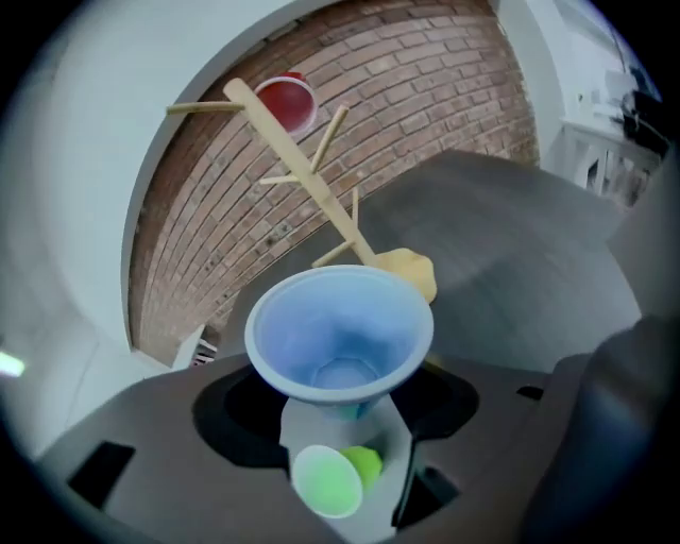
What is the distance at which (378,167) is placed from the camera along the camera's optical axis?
20.76 inches

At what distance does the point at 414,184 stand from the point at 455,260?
34.2 cm

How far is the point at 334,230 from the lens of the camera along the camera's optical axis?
0.561 meters

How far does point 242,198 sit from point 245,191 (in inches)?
1.20

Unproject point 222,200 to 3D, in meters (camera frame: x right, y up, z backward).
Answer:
(-0.471, 0.282, -0.542)

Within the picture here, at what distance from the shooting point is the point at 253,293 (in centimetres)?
67.1

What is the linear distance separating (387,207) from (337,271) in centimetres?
43.3

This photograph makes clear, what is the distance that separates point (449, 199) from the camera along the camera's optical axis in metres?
0.313

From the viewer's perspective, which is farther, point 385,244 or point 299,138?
point 299,138

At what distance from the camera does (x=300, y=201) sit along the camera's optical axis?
588 millimetres

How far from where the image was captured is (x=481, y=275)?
0.184 meters

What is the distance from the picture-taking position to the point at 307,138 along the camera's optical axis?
45.1 centimetres

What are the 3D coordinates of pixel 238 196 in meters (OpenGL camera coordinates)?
(-0.395, 0.291, -0.544)

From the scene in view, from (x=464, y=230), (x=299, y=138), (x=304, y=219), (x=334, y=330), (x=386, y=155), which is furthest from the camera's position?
(x=304, y=219)

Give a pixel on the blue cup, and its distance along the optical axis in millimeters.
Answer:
(341, 323), 93 millimeters

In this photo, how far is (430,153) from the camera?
492 mm

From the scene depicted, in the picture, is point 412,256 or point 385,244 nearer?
point 412,256

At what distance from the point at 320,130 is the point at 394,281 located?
60.2cm
